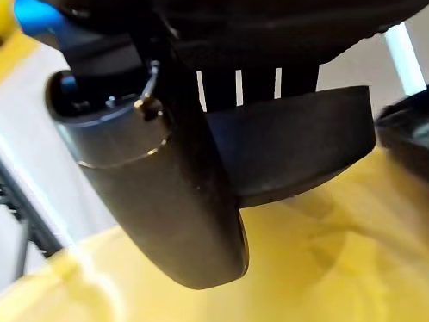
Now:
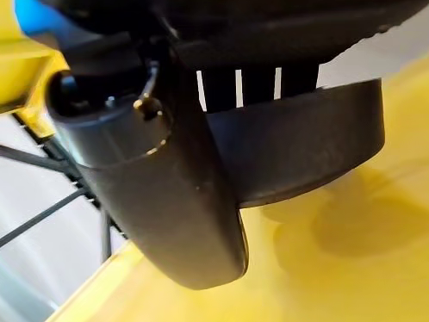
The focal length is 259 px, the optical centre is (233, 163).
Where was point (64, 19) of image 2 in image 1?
on the gripper
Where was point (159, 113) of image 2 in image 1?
on the gripper
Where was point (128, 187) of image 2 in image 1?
on the gripper
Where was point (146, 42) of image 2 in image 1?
on the gripper
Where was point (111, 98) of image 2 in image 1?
on the gripper
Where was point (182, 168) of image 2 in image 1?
on the gripper
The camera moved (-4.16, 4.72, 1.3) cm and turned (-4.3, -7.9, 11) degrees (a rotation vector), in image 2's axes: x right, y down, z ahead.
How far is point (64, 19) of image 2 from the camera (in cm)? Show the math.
Same point in image 1: it moves with the camera, so can't triangulate
Depth ≈ 5.0 cm
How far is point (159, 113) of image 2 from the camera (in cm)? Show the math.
Same point in image 1: it moves with the camera, so can't triangulate
Depth ≈ 5.5 cm
